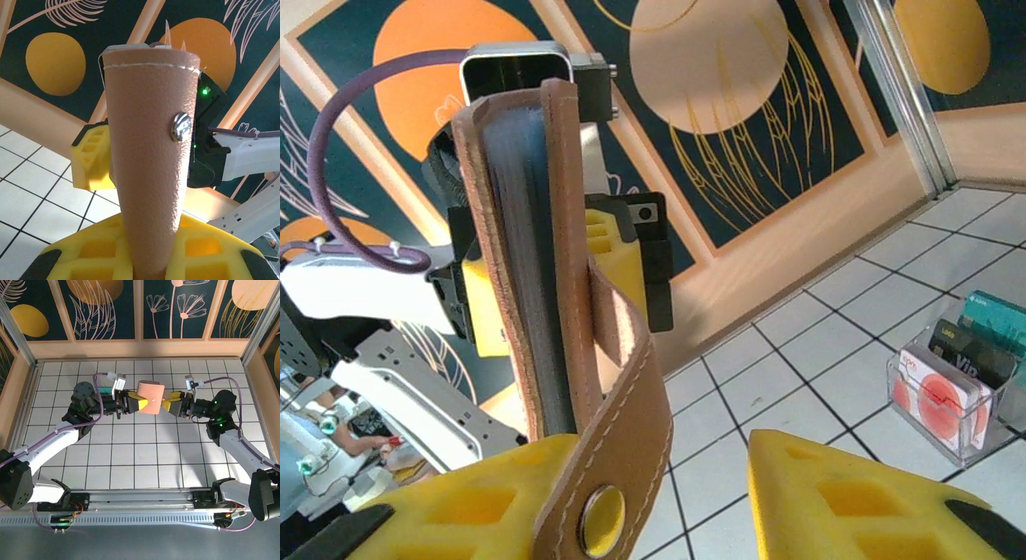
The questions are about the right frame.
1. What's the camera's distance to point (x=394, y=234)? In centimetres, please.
73.4
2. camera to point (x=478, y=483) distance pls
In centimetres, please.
7.1
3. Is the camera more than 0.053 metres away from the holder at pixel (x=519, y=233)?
yep
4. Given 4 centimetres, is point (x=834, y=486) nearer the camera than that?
nope
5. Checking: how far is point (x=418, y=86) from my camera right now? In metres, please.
0.680
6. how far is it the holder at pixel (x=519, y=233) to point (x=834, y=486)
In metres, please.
0.071
